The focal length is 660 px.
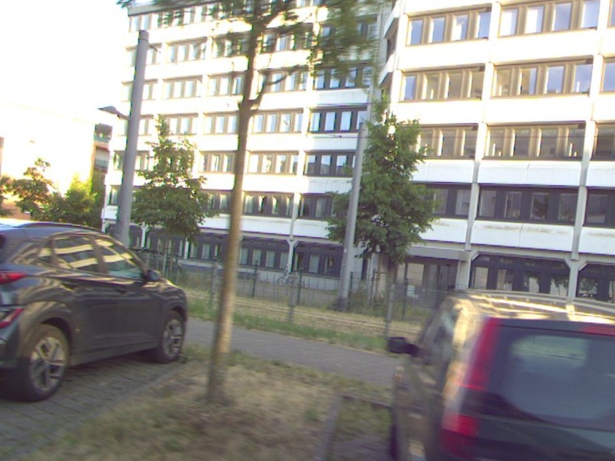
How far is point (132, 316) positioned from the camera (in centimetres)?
782

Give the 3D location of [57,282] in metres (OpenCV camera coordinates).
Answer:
(-2.26, 0.48, 6.63)

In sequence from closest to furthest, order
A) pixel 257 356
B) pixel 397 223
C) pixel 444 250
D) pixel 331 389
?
1. pixel 331 389
2. pixel 257 356
3. pixel 397 223
4. pixel 444 250

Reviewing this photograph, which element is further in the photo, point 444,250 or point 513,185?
point 444,250

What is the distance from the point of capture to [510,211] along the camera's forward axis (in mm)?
37751

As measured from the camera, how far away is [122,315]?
768 cm

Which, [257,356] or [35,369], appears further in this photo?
[257,356]

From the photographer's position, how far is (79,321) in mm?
6852

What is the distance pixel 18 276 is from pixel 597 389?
5.17 meters

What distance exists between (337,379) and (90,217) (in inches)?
2831

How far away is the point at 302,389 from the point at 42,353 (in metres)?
2.68

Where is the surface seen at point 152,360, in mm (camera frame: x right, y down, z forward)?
(-1910, 1593, 8732)

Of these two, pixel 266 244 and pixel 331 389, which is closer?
pixel 331 389

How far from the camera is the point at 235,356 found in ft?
30.2

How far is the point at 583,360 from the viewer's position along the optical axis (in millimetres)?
2484

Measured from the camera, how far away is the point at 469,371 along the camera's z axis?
8.94 ft

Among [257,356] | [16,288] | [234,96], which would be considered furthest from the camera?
[257,356]

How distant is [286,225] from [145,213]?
18230 millimetres

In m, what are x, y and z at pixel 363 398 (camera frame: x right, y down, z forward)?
(0.61, 1.76, 7.09)

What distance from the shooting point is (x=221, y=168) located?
58.3 m

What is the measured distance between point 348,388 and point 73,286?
3104 millimetres

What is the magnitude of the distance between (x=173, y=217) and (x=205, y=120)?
27201 millimetres

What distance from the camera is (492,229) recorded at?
111 ft
